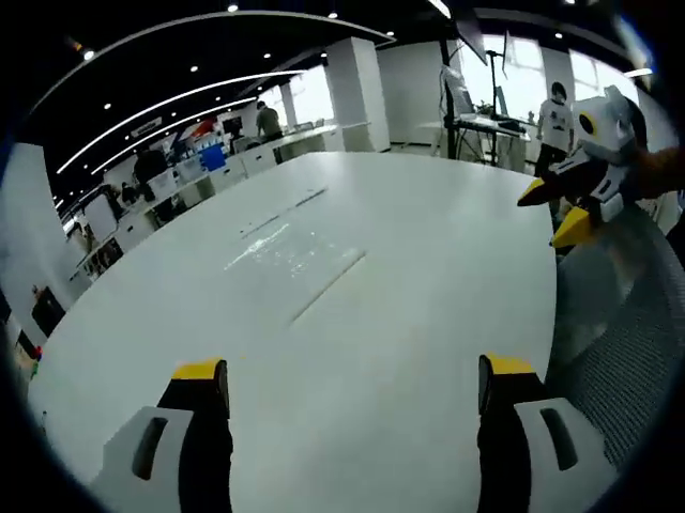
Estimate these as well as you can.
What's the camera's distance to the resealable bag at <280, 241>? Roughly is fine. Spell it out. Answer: Forty-three centimetres.
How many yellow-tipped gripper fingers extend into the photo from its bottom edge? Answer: There are two such fingers at the bottom edge.
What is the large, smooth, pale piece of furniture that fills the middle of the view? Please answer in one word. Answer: Table
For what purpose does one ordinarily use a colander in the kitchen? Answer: Draining water from food
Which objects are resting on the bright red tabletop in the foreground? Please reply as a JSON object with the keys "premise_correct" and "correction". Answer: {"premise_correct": false, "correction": "The tabletop in the foreground is white, not bright red."}
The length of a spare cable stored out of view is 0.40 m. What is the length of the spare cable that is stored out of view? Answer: The spare cable is 0.40 m long.
